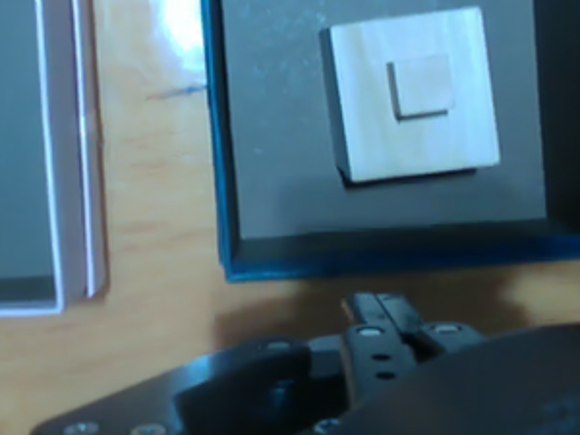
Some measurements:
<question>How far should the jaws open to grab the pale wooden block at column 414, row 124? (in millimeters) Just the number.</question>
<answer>60</answer>
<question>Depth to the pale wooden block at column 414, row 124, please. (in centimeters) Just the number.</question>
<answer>33.5</answer>
